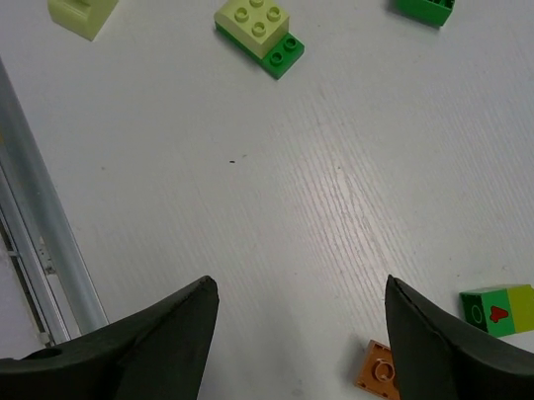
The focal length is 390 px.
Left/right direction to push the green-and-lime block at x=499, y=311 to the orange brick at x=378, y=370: left.
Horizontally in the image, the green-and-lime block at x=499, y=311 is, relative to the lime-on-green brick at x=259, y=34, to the right.
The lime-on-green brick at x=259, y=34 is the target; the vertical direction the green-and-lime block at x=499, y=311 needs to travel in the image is up.
